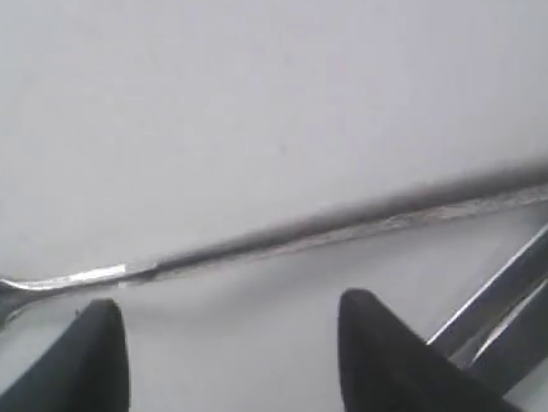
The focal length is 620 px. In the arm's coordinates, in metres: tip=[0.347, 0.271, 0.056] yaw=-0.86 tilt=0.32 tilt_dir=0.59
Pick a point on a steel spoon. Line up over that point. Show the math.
Steel spoon: at (198, 254)
Going straight down, the gripper lands at: (210, 320)
Error right in the image ≈ -0.004 m
Error up in the image ≈ 0.018 m
Image right, in the arm's axes = (cos(yaw), sin(yaw)) = (cos(-0.86), sin(-0.86)) = (0.652, -0.758)
Image up, in the arm's axes = (-sin(yaw), cos(yaw)) = (0.758, 0.652)
Move = error right * image right + error up * image up = -0.004 * (0.652, -0.758) + 0.018 * (0.758, 0.652) = (0.011, 0.015) m
New position = tip + move = (0.347, 0.271) + (0.011, 0.015) = (0.358, 0.286) m
Length of the move = sqrt(0.011^2 + 0.015^2) = 0.019 m
Lined up already (within 0.02 m)? 0.019 < 0.02, so yes
